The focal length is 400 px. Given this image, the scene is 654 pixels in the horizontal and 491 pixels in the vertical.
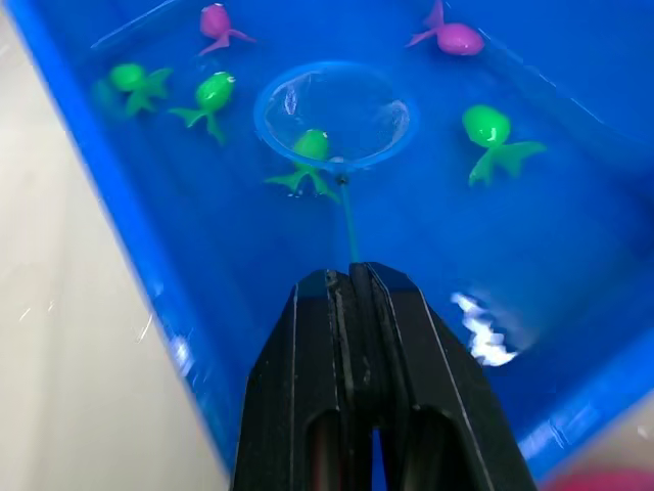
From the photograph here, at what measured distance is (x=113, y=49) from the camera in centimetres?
22.8

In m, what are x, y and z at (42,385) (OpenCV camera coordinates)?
(-0.141, 0.070, 0.195)

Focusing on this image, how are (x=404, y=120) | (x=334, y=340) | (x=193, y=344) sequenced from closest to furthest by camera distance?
(x=334, y=340) < (x=193, y=344) < (x=404, y=120)

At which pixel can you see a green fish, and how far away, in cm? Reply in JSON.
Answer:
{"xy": [309, 153], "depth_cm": 17.6}

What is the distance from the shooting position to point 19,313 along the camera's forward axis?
0.700ft

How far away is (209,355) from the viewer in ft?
0.303

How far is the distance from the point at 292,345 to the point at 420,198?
0.124m

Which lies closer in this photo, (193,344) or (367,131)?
(193,344)

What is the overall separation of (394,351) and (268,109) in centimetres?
15.2

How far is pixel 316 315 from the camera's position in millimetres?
68

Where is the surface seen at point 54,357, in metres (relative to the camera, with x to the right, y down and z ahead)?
(-0.138, 0.058, 0.200)

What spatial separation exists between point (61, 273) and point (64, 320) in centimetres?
2.7

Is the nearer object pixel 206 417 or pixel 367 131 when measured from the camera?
pixel 206 417

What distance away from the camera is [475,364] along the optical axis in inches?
2.40

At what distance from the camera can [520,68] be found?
0.197 metres

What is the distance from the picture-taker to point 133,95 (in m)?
0.211

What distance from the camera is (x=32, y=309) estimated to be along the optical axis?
213 millimetres

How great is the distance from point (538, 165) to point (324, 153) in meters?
0.094

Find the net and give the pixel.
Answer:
(336, 115)
